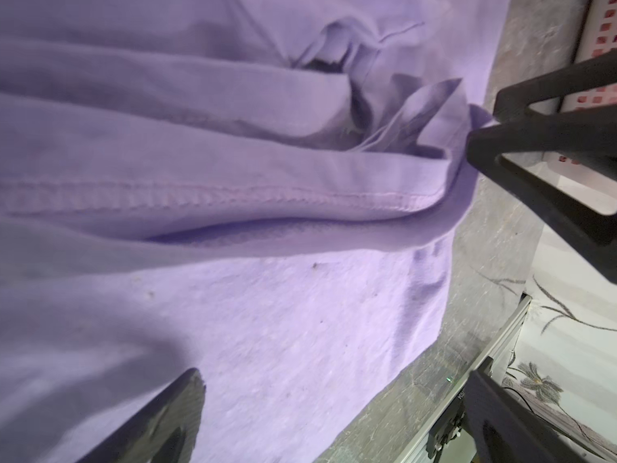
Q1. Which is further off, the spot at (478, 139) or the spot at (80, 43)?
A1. spot at (478, 139)

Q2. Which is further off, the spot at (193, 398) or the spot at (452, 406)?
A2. spot at (452, 406)

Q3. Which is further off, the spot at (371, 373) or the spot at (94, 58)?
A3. spot at (371, 373)

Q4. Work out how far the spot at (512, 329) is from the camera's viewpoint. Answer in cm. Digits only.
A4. 56.5

